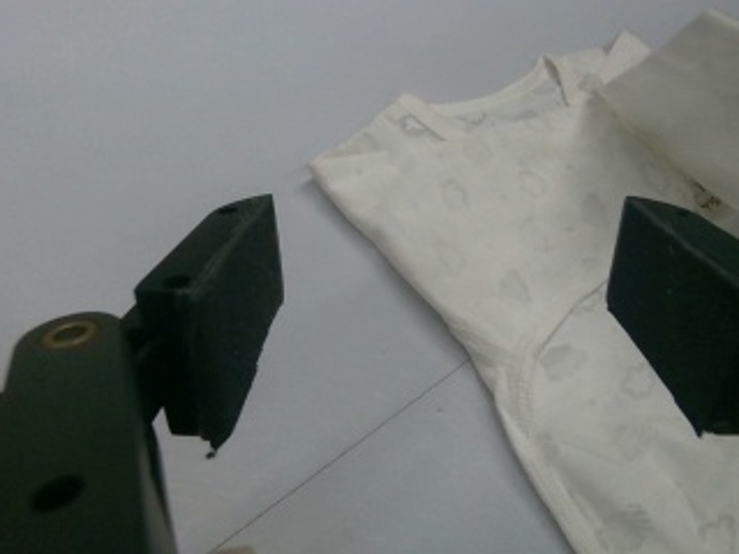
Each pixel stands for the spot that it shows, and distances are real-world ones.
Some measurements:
What's the straight distance from the point at (393, 490) over to the point at (613, 171)?
Answer:
Close to 0.190 m.
What's the straight distance from the point at (393, 352) over to the point at (285, 165)?
Answer:
Close to 0.102 m.
What's the straight distance from the point at (536, 169) over to the point at (659, 511)?
Answer:
Close to 0.158 m.
What's the distance from my viewpoint to the point at (659, 511)?
Answer:
It's 0.166 m away.
Pick the nearer of the point at (342, 365) and the point at (613, 171).
Answer:
The point at (342, 365) is in front.
